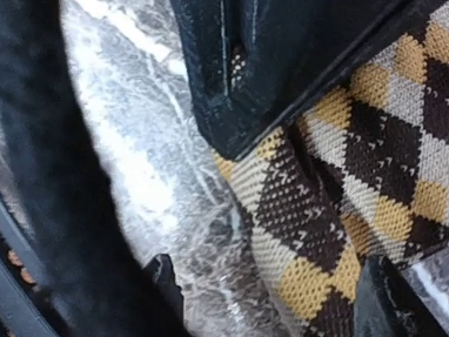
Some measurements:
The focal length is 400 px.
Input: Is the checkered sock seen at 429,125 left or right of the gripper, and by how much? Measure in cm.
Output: 5 right
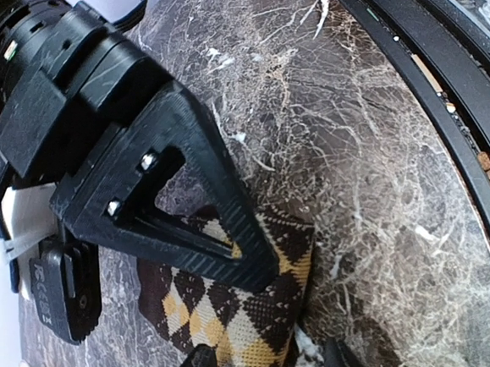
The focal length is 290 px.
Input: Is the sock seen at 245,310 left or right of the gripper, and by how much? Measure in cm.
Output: 1 left
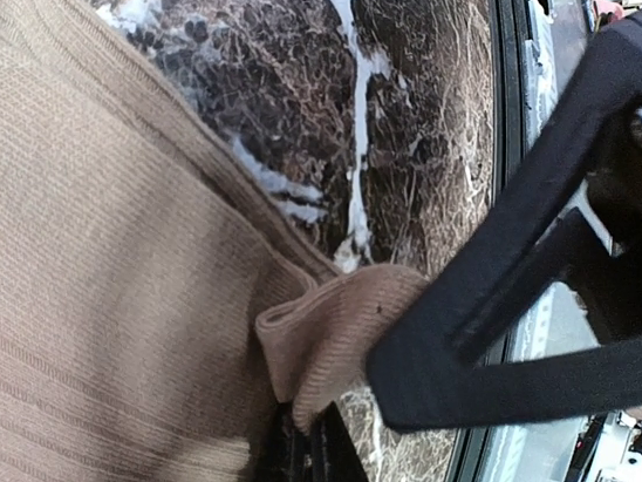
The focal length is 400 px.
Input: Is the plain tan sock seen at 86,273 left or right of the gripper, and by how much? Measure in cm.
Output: 4 left
